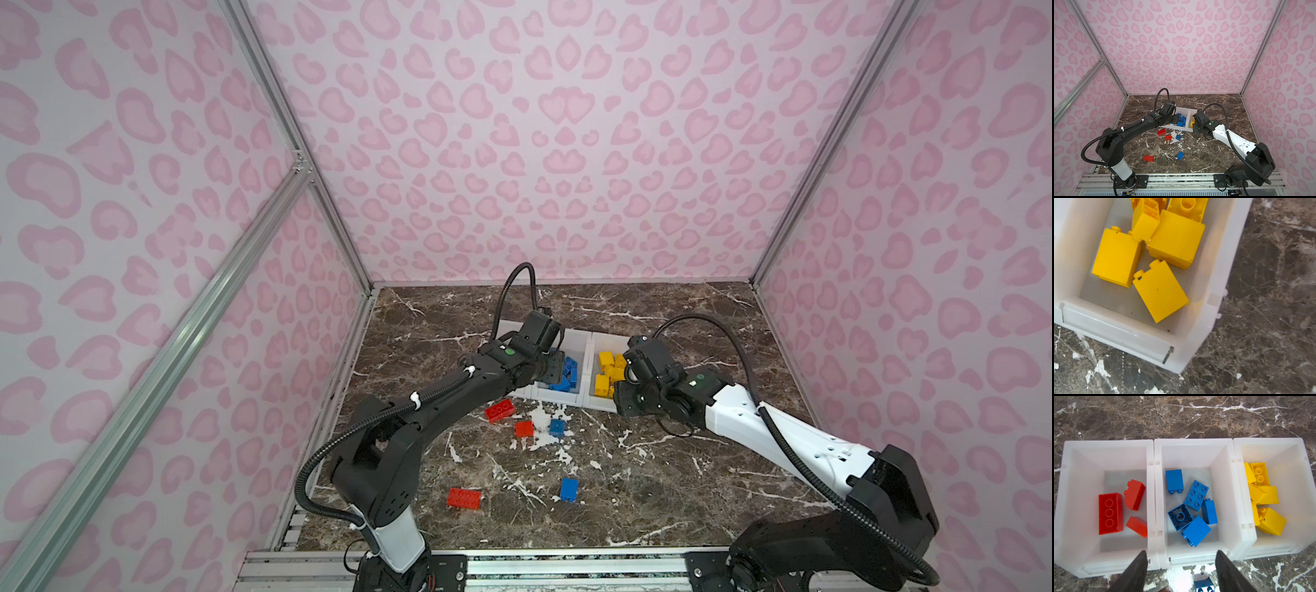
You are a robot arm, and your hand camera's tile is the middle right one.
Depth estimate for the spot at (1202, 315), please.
about 14.1 centimetres
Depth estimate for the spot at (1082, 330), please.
about 17.2 centimetres
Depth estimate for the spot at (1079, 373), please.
about 20.1 centimetres
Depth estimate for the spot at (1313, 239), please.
about 24.0 centimetres
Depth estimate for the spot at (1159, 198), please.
about 18.9 centimetres
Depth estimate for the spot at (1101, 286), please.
about 20.7 centimetres
